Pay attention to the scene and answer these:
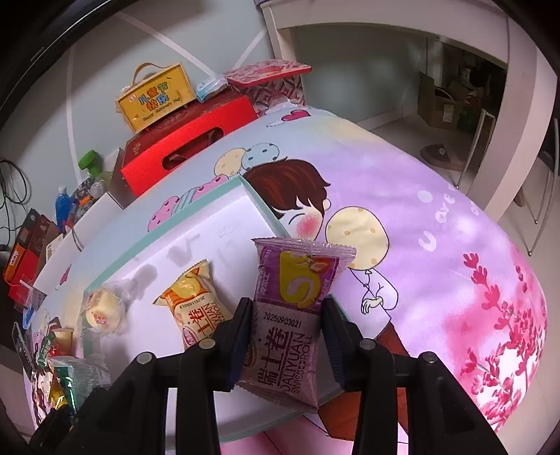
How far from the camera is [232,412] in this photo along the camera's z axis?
132mm

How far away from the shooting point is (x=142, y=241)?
0.744 ft

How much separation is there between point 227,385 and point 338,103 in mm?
1075

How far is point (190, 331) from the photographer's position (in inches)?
5.39

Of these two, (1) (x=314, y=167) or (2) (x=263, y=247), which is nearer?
(2) (x=263, y=247)

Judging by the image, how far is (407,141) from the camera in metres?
0.908

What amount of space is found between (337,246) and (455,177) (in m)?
0.998

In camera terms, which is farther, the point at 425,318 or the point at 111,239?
the point at 111,239

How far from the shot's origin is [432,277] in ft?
0.496

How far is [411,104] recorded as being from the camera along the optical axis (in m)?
1.004

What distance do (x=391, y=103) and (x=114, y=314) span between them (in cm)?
145.9

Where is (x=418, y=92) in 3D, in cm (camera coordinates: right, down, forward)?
(90.0, -103.2, 93.9)

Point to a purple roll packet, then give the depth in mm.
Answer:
[291,315], 105 mm

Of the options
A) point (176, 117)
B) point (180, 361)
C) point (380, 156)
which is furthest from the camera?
point (176, 117)

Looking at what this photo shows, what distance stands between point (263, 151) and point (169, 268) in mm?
200

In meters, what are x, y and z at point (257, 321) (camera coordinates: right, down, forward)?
(-0.013, 0.038, 0.106)

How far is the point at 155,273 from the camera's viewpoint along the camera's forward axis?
0.225 meters

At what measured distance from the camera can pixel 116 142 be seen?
46.6 centimetres
